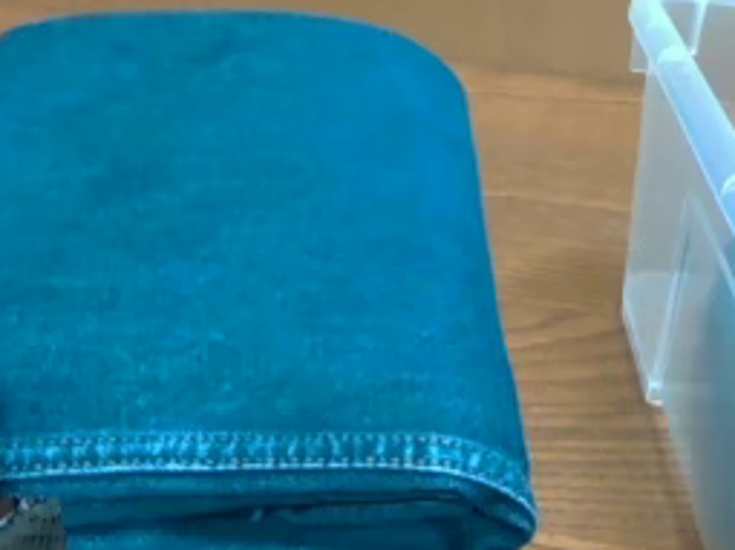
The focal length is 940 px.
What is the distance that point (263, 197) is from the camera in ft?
1.142

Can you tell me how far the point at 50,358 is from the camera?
0.285 metres

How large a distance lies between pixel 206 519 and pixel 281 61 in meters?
0.227

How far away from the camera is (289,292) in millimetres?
306

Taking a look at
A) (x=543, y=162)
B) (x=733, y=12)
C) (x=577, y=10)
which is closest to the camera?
(x=733, y=12)

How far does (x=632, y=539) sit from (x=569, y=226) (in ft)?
0.609

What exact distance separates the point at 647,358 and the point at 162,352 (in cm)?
17.5

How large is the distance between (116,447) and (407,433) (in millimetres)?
78

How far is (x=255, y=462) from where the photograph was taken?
0.867 ft

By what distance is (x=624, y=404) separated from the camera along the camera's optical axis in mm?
347

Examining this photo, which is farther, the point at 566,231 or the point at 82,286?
the point at 566,231

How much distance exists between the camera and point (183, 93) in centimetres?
41.1

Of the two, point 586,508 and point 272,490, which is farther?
point 586,508

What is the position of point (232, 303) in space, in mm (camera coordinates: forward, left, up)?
(302, 41, -9)

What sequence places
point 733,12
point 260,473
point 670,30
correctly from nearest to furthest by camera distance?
point 260,473 → point 670,30 → point 733,12

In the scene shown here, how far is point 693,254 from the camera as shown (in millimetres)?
265

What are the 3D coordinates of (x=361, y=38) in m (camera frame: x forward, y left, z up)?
(0.458, 0.002, 0.116)

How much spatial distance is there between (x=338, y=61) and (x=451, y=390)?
20.7 cm

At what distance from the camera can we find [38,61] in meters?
0.441

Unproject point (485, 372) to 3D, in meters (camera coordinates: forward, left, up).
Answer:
(0.289, -0.037, -0.030)

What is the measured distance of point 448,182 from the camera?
37.1 cm

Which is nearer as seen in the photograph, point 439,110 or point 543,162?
point 439,110
